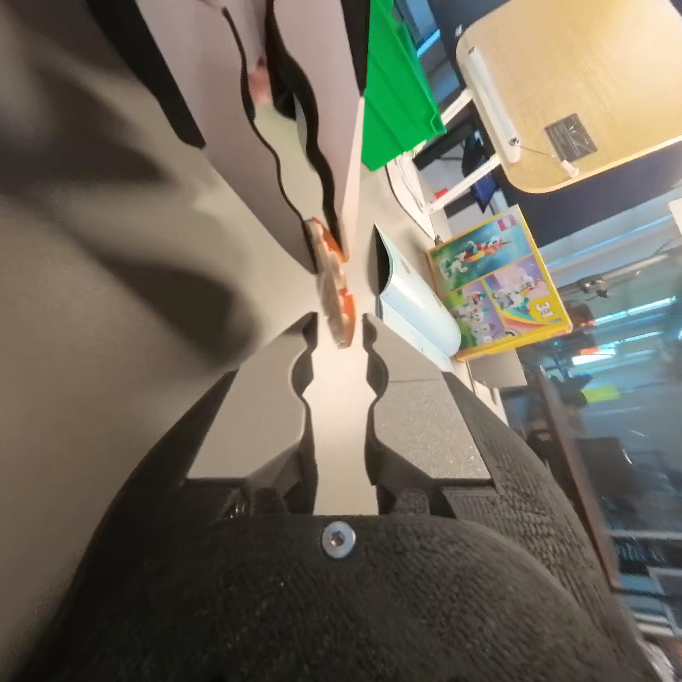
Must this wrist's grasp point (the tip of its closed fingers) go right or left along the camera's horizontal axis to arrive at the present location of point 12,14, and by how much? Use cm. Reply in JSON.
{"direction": "left", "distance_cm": 13.3}

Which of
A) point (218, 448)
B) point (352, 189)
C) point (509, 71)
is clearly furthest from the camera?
point (509, 71)

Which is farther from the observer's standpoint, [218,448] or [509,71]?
[509,71]

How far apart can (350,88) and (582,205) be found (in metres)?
2.29

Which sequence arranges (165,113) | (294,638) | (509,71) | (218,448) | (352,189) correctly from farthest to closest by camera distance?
(509,71), (352,189), (165,113), (218,448), (294,638)

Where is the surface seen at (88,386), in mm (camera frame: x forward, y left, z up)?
(97, 86, -16)

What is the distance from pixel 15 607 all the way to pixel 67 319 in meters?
0.08

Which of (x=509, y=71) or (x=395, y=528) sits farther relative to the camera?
(x=509, y=71)

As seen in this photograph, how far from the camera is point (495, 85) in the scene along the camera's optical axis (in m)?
0.45

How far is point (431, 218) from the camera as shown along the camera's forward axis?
62.7 centimetres

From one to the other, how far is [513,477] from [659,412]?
21.065ft

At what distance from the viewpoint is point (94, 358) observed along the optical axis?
0.10 metres

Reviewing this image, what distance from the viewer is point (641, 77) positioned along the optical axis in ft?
1.23

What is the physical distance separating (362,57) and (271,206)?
64 mm

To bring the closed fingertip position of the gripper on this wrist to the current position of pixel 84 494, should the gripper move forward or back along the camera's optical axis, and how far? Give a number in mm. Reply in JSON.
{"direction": "back", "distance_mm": 65}

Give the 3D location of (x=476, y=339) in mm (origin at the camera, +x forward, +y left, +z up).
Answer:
(413, -195, 2)

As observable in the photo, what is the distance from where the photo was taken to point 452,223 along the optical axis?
3.32m

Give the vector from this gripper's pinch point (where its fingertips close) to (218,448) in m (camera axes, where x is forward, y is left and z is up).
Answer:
(-0.083, 0.030, -0.040)

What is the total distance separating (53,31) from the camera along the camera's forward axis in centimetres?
12.7

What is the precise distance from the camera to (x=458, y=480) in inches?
2.50

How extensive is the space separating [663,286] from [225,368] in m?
6.44

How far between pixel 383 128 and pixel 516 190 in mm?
1718

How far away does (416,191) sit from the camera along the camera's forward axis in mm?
564

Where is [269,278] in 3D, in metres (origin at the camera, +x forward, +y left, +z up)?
(0.181, 0.045, 0.039)

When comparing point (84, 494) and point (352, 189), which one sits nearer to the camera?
point (84, 494)

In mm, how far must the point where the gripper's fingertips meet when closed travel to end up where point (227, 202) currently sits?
101

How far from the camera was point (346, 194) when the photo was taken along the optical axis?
0.404 ft
